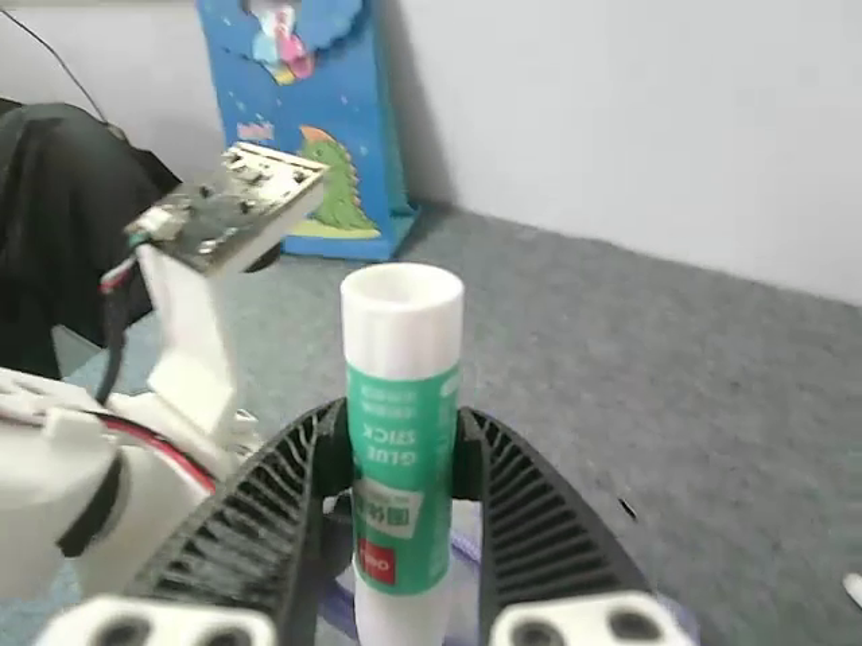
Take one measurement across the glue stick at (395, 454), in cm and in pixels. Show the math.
True span ≈ 2.0 cm
Edge pixels: (352, 454), (453, 454)
Apparent span = 453 − 352 = 101 px
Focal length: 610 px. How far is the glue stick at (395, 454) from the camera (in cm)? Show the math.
Distance from the camera = focal length × true span ÷ apparent span = 610 × 2.0 ÷ 101 = 12.1 cm
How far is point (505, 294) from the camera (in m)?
0.547
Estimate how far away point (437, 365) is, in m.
0.109
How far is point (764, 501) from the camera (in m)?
0.359
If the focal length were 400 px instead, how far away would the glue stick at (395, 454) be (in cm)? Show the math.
Distance from the camera = focal length × true span ÷ apparent span = 400 × 2.0 ÷ 101 = 7.9 cm
